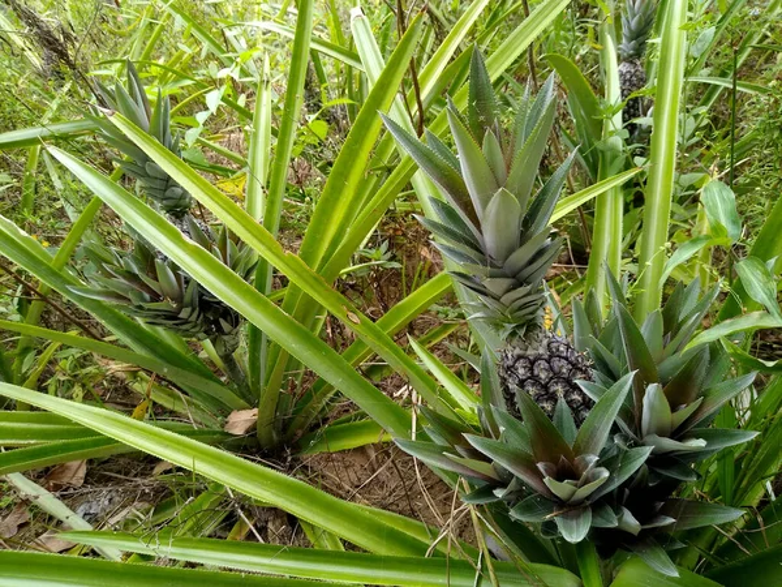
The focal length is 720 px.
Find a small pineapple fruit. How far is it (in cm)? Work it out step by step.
Position in the image: (505, 234)
Opposite edges: (473, 54), (549, 414)
Span in the image = √((549 − 473)² + (414 − 54)²) = 368 px
Actual span ≈ 29.0 cm
Distance = focal length × actual span / span in the image = 720 × 29.0 / 368 = 56.7 cm
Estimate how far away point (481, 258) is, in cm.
57.9
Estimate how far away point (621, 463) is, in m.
0.582
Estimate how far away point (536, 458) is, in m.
0.590
